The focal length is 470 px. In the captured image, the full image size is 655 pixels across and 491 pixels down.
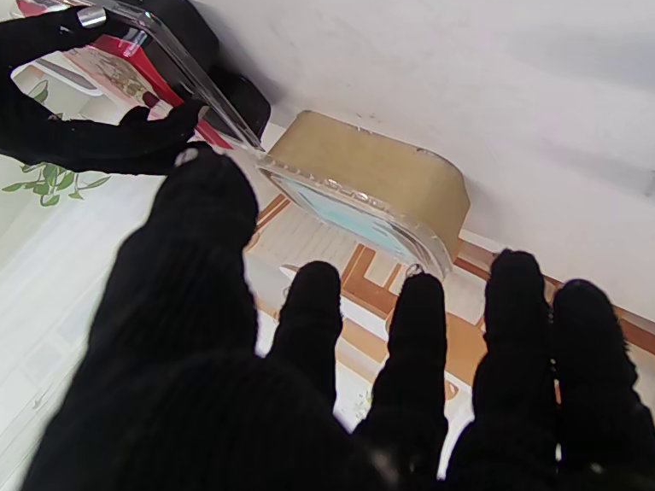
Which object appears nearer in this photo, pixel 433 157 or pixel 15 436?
pixel 433 157

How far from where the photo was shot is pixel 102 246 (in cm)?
74.0

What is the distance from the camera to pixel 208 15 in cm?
29.1

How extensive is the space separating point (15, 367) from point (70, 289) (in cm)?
12.1

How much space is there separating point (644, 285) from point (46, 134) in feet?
1.346

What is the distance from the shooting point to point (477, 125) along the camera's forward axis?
243mm

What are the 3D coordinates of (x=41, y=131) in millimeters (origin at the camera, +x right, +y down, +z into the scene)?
(-173, -70, 300)

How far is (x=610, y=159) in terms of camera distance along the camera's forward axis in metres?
0.208

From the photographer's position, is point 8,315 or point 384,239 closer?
point 384,239

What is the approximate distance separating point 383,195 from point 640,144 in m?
0.157

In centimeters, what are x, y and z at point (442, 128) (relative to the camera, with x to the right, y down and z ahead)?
(6.8, -6.9, 26.5)

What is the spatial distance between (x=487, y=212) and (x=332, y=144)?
127 mm

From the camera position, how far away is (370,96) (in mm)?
276

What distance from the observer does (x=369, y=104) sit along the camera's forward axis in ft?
0.934

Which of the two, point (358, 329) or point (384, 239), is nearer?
point (384, 239)

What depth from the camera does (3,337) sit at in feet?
2.365

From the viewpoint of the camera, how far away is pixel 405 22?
199 millimetres

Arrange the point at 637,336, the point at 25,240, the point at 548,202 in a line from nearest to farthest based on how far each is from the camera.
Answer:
the point at 548,202, the point at 637,336, the point at 25,240

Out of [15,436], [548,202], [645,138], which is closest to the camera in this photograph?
[645,138]

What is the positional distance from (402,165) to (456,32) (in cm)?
13.2

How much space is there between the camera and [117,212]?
76.0cm

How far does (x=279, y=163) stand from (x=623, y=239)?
0.241 m

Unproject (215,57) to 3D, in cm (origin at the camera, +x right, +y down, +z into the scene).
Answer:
(-7.5, -12.8, 32.1)
